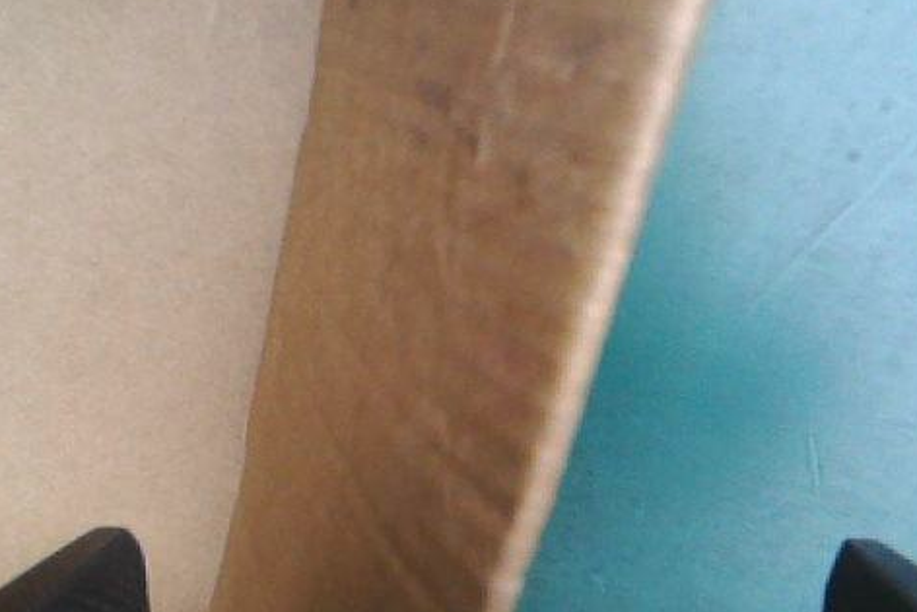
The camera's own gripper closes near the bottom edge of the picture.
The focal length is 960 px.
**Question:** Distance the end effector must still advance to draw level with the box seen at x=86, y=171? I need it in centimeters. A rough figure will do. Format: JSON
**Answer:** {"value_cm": 8}

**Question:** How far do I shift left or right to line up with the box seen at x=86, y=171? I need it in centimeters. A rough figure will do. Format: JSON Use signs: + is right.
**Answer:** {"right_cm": -8}

